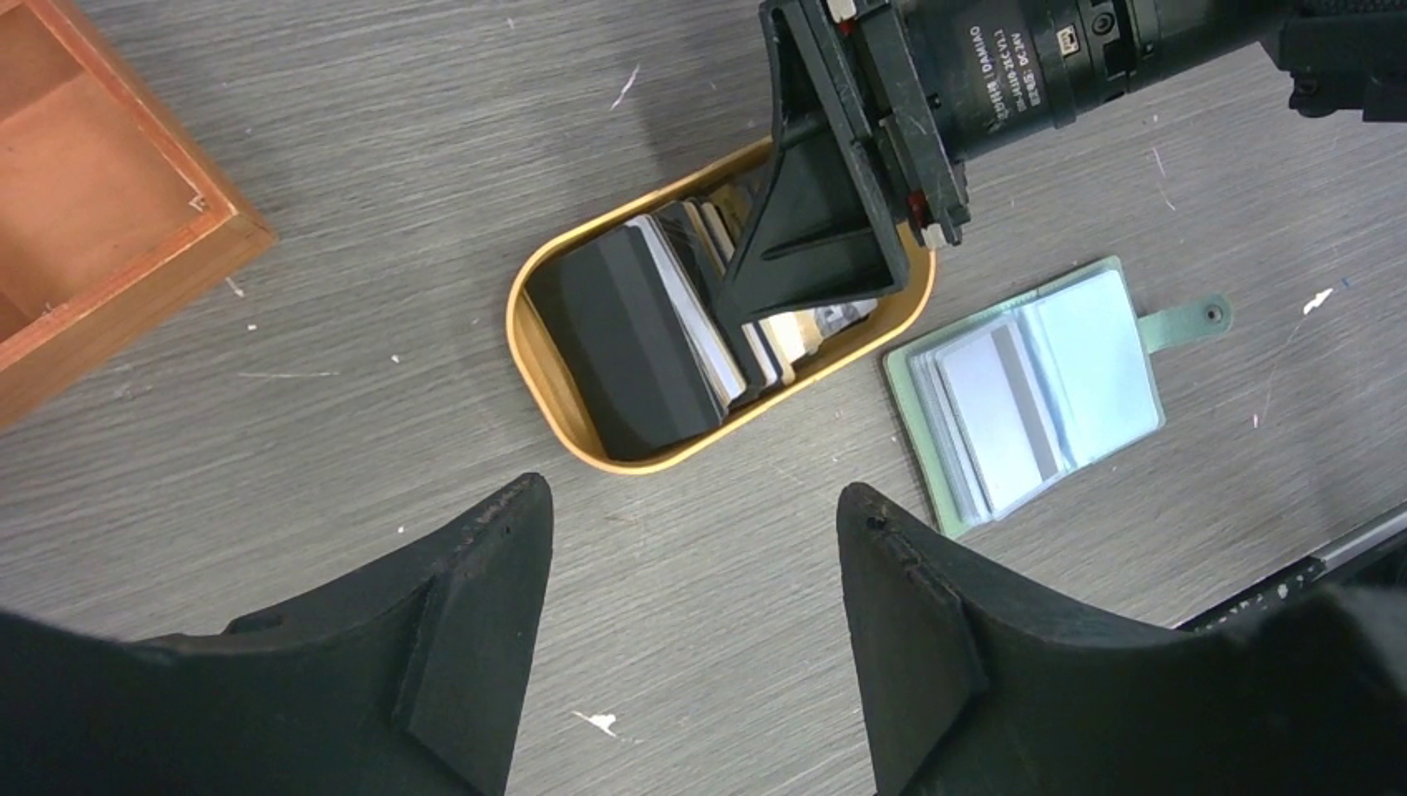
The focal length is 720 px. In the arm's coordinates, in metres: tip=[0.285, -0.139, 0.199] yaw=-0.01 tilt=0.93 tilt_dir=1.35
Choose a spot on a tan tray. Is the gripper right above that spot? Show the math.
Tan tray: pixel (545, 372)
Where the gripper would land: (594, 455)
Error right in the image ≈ -0.019 m
Error up in the image ≈ 0.036 m
Image right, in the arm's axes = (cos(yaw), sin(yaw)) = (cos(-0.01), sin(-0.01)) = (1.000, -0.010)
Image up, in the arm's axes = (-sin(yaw), cos(yaw)) = (0.010, 1.000)
Move = error right × image right + error up × image up = -0.019 × (1.000, -0.010) + 0.036 × (0.010, 1.000) = (-0.019, 0.036) m
New position = tip + move = (0.285, -0.139) + (-0.019, 0.036) = (0.266, -0.103) m
Distance to move = √((-0.019)² + 0.036²) = 0.041 m
Lined up (within 0.02 m)? 0.041 ≥ 0.02, so no
